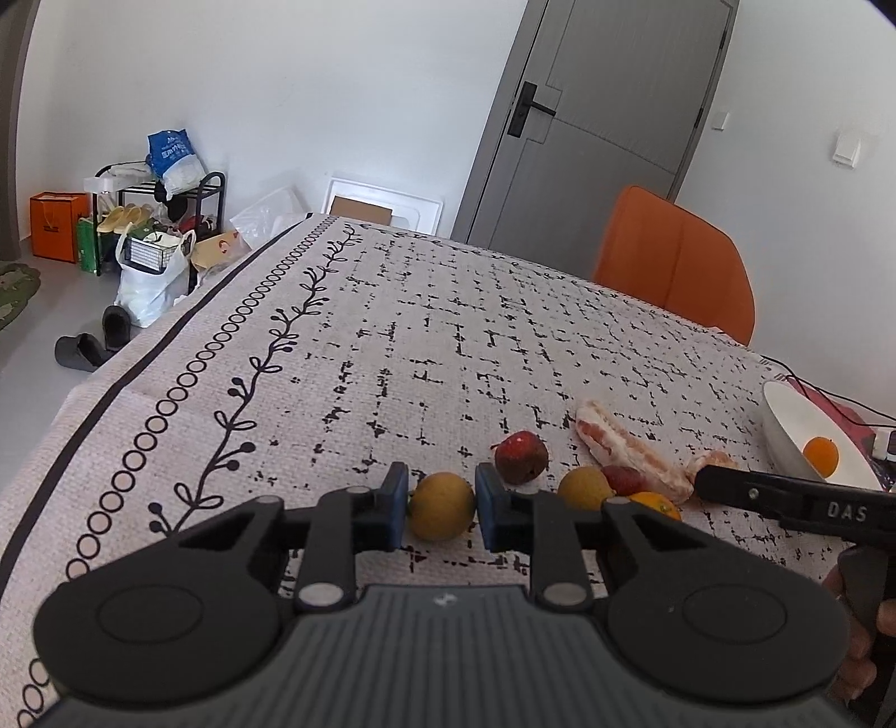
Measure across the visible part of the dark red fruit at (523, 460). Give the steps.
Physical span ≈ 2.4 cm
Endpoints: (507, 436), (535, 479)
Apparent span = √((535 − 507)² + (479 − 436)²) = 51 px
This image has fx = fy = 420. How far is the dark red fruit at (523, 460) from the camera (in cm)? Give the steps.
Distance from the camera = focal length × physical span / apparent span = 420 × 2.4 / 51 = 19.8 cm
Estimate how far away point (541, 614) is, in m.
0.054
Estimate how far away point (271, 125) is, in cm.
137.4
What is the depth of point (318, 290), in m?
0.294
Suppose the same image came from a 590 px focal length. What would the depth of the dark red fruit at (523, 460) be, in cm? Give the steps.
Distance from the camera = focal length × physical span / apparent span = 590 × 2.4 / 51 = 27.8 cm
